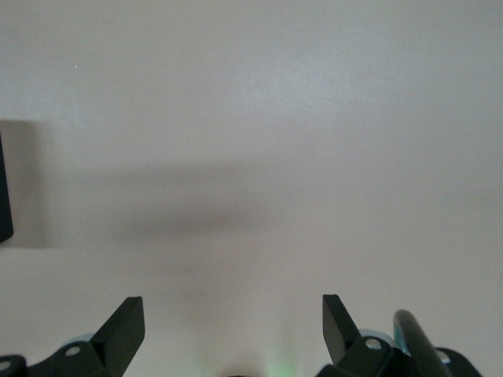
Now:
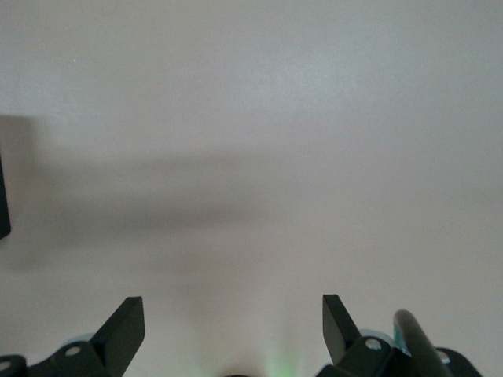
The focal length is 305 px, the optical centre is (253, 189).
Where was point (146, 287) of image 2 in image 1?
[146, 288]
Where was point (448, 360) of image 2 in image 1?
on the gripper
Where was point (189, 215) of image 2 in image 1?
[188, 216]
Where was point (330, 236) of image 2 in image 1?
[327, 236]
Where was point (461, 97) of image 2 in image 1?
[453, 98]
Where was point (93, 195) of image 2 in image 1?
[93, 197]
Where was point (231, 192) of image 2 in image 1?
[229, 192]
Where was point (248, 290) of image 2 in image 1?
[247, 290]
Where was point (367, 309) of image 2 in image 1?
[365, 308]
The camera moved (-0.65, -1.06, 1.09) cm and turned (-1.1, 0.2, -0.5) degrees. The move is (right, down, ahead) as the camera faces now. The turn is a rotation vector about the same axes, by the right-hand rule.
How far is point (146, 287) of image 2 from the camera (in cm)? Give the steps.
In image 1: (146, 288)
Lens distortion: small
Without the rotation = (146, 288) rotated by (1.1, -0.2, 0.5) degrees = (145, 281)
Parallax in y = 281 - 287 = -6 px, too small to triangulate
Estimated depth ≈ 62.5 cm
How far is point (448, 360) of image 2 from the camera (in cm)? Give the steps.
In image 1: it moves with the camera, so can't triangulate
Estimated depth ≈ 9.3 cm
